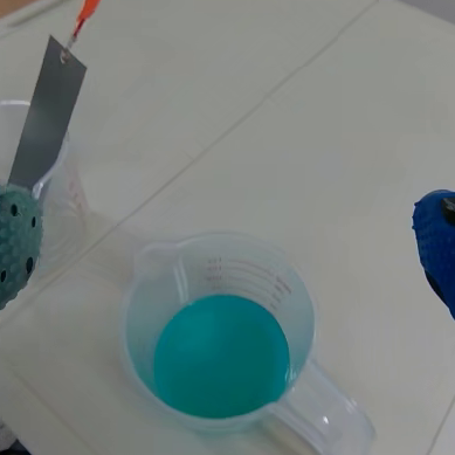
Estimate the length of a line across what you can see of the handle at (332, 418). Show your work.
Actual size ≈ 2.7 cm
Edges: (307, 442), (352, 400)
Size in the image = √((352 - 307)² + (442 - 400)²) = 62 px
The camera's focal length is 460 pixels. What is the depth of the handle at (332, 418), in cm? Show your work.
Depth = focal length · actual size / size in the image = 460 · 2.7 / 62 = 20.0 cm
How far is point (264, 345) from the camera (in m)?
0.28
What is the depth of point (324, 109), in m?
0.44
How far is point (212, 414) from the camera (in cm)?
26.9
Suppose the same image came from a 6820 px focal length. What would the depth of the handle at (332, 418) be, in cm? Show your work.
Depth = focal length · actual size / size in the image = 6820 · 2.7 / 62 = 297.0 cm
